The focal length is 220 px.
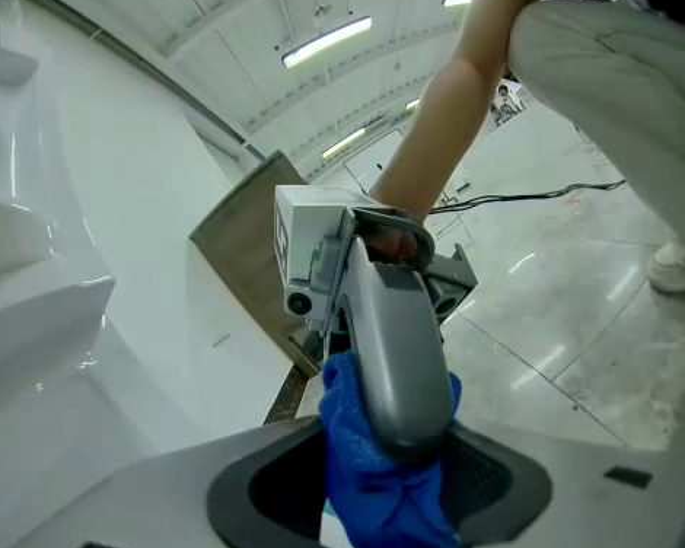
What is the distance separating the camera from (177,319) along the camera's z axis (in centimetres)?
53.7

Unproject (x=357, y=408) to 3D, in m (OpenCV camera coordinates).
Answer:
(0.004, 0.046, 0.067)

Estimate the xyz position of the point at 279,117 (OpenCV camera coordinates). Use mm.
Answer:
(-1031, -2461, 3141)

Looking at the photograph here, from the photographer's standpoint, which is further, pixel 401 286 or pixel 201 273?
pixel 201 273

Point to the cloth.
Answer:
[386,496]

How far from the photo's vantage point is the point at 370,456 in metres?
0.055

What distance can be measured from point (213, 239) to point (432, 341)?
892 millimetres

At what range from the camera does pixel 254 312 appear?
82.8 cm

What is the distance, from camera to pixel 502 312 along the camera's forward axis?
415 millimetres

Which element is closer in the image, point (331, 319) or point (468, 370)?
point (331, 319)

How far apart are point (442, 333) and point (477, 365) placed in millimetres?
177

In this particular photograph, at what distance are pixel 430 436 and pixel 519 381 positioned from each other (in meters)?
0.331

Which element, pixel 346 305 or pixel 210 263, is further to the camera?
pixel 210 263

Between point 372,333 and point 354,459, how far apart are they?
4.5 centimetres

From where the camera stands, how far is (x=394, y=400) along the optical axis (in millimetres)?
61

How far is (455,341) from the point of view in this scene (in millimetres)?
450

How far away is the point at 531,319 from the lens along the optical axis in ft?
1.086

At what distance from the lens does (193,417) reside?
0.388 m
